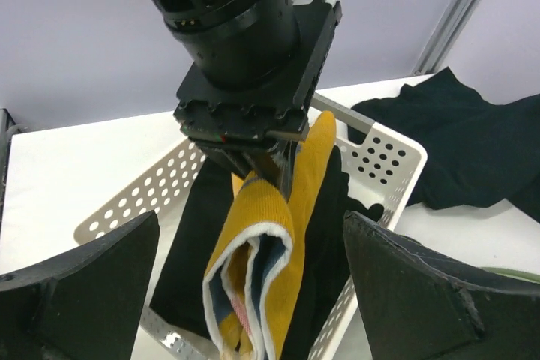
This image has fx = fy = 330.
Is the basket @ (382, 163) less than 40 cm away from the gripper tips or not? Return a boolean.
true
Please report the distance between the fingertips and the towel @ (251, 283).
2 in
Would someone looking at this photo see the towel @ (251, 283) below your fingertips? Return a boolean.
true
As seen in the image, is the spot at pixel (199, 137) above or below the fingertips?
above
